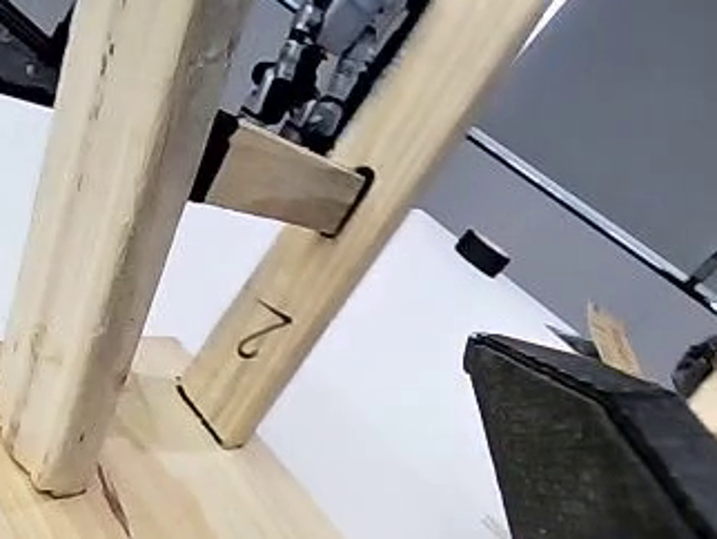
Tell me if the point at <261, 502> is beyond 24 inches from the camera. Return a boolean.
False
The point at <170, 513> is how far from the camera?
Roughly 22.6 centimetres
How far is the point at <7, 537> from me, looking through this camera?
Roughly 18.0 centimetres
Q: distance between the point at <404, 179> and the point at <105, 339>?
Roughly 12.7 centimetres
